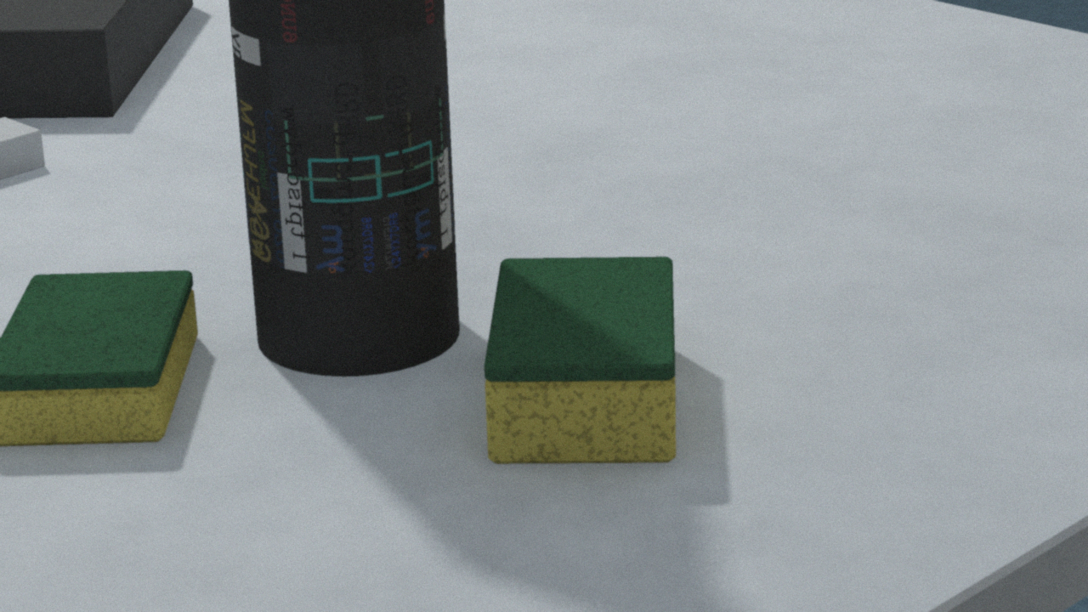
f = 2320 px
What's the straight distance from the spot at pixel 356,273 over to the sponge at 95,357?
9.6 cm
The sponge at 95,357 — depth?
79.3 cm
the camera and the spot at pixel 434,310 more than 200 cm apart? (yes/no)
No
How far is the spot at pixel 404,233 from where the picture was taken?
82.3 cm
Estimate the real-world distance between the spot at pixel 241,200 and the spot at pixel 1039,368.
36.5 cm
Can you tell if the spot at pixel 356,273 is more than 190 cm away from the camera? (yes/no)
No
